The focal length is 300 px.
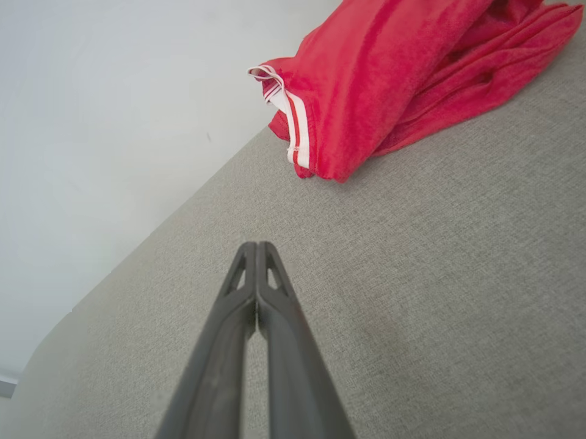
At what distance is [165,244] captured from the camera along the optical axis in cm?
38.4

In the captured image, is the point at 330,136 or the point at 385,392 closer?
the point at 385,392

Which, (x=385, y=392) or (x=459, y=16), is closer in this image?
(x=385, y=392)

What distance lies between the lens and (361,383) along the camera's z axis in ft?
0.521

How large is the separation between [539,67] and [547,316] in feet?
0.486

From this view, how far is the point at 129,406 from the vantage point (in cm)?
24.7

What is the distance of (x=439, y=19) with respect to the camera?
0.618 ft

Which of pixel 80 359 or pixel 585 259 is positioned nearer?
pixel 585 259

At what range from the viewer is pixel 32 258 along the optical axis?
2.017 feet

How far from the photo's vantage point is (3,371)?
81.2 centimetres

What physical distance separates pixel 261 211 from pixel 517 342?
203mm

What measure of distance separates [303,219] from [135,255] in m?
0.321

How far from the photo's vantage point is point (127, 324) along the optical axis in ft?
1.055

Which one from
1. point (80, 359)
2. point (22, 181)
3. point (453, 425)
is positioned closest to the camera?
point (453, 425)

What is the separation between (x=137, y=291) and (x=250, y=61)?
0.407 meters

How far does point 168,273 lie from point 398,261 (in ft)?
0.824

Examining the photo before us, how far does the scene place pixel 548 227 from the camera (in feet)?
0.489

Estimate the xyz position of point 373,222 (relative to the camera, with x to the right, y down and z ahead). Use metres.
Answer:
(0.052, 0.002, 0.202)

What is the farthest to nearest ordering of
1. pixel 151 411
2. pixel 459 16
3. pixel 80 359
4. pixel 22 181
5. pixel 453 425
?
pixel 22 181
pixel 80 359
pixel 151 411
pixel 459 16
pixel 453 425

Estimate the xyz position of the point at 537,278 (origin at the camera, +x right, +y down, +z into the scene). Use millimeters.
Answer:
(110, 26, 141)

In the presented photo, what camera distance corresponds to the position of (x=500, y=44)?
192mm

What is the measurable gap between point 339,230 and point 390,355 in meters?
0.086

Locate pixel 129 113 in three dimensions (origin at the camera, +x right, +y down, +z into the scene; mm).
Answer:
(-291, -190, 503)
